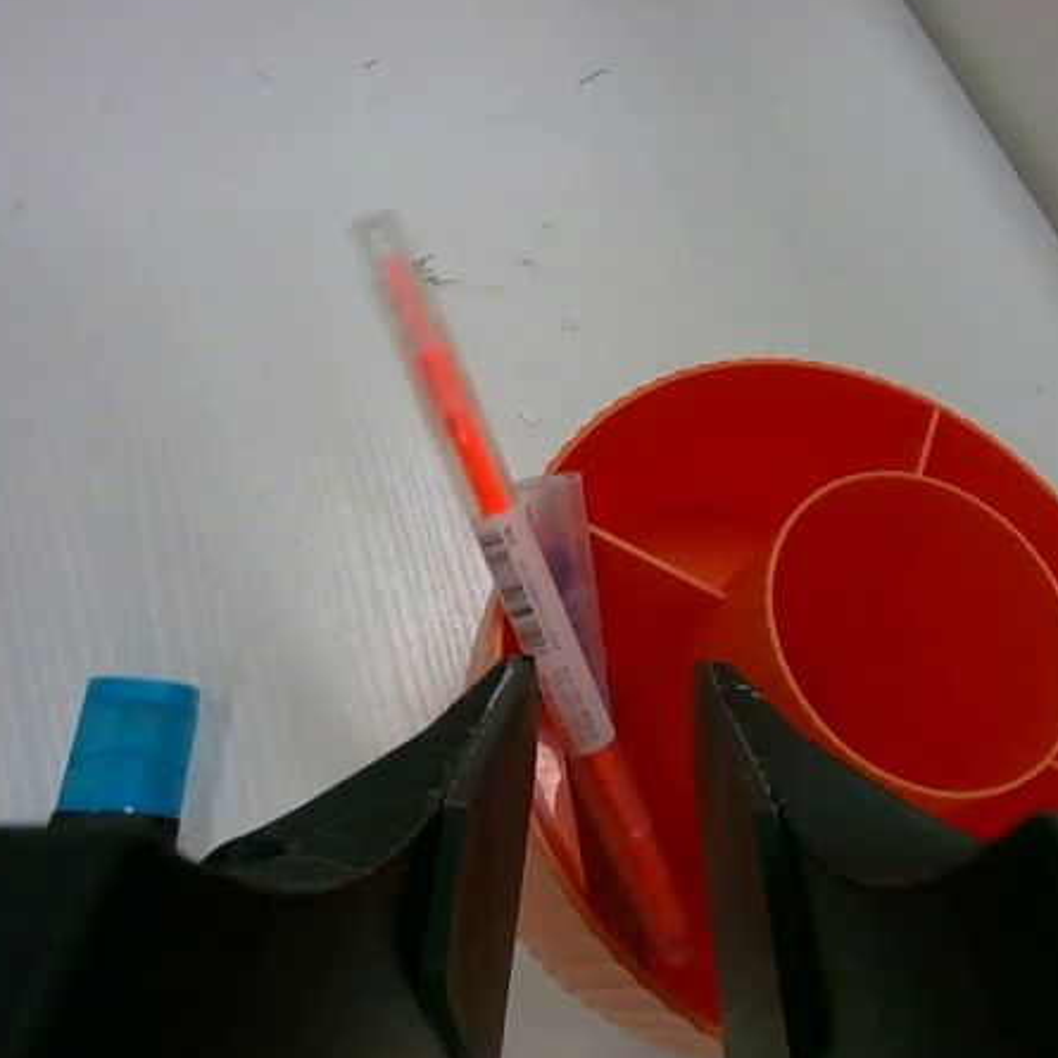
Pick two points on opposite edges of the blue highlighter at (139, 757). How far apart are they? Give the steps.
Real size ≈ 2.6 cm
Edge pixels: (71, 745), (186, 766)
Apparent size = √((186 - 71)² + (766 - 745)²) = 117 px
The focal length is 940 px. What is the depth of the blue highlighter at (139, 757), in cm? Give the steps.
Distance = focal length · real size / apparent size = 940 · 2.6 / 117 = 20.9 cm
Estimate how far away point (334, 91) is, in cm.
34.7
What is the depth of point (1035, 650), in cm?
17.7
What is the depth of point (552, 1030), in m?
0.23
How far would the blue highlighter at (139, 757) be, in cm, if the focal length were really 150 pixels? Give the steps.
Distance = focal length · real size / apparent size = 150 · 2.6 / 117 = 3.3 cm
